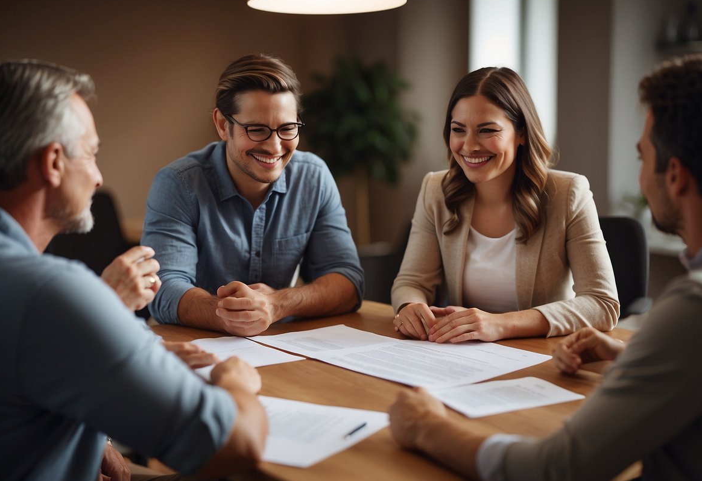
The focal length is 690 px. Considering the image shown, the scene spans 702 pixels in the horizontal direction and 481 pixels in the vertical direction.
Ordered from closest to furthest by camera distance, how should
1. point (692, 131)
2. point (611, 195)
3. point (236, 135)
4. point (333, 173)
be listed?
point (692, 131) → point (236, 135) → point (611, 195) → point (333, 173)

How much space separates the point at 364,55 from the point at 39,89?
16.6ft

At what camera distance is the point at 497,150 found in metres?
2.02

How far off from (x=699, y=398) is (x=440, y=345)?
835 millimetres

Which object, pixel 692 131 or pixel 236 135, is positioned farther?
pixel 236 135

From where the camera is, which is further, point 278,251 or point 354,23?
point 354,23

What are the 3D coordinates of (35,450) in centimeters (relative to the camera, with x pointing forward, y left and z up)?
(104, 47, -31)

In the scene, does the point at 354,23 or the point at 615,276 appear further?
the point at 354,23

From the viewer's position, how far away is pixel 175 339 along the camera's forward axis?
180 cm

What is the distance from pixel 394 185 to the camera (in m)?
5.60

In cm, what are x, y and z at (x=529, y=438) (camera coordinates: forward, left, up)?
(106, -27, -30)

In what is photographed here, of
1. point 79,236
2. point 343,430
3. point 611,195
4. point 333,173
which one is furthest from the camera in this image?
point 333,173

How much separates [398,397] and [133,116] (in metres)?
4.60

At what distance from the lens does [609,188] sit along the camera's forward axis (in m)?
4.38

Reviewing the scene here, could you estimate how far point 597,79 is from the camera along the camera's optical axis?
14.4 feet

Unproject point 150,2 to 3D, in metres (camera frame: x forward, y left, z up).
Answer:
(5.23, 1.52, 1.80)

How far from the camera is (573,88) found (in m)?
4.53

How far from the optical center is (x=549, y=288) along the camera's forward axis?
6.60 feet

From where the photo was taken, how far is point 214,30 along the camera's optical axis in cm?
551

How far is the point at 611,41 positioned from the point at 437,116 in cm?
157

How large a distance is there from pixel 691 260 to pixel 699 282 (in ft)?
0.46

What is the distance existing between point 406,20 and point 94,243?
3136mm

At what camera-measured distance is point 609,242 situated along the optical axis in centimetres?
240
